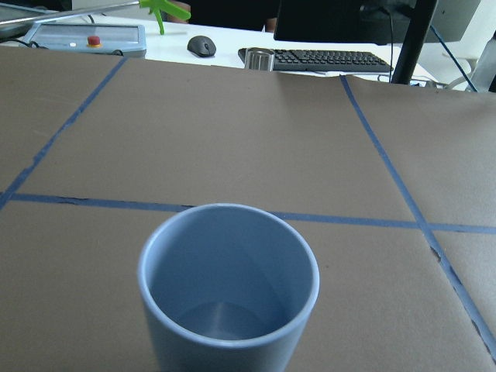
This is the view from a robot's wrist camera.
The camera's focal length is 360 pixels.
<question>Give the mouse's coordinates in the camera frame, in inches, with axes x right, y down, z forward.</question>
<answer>(-5.4, -15.4, 39.7)</answer>
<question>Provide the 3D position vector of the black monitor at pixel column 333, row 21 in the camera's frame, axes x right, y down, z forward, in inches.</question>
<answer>(6.7, -12.9, 28.3)</answer>
